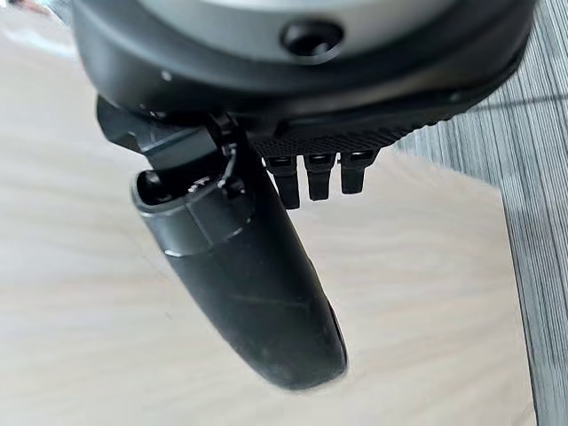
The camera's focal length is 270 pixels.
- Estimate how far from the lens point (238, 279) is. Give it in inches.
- Roughly 2.4 in.
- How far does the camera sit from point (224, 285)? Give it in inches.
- Roughly 2.4 in.
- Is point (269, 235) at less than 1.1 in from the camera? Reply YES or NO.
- NO.
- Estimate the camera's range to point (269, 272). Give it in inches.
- Roughly 2.4 in.
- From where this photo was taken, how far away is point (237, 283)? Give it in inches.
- Roughly 2.4 in.
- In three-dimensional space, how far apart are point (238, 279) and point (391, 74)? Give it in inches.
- Roughly 2.0 in.
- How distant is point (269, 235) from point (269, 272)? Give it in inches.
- Roughly 0.3 in.
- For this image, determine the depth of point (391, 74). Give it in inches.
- Roughly 1.8 in.
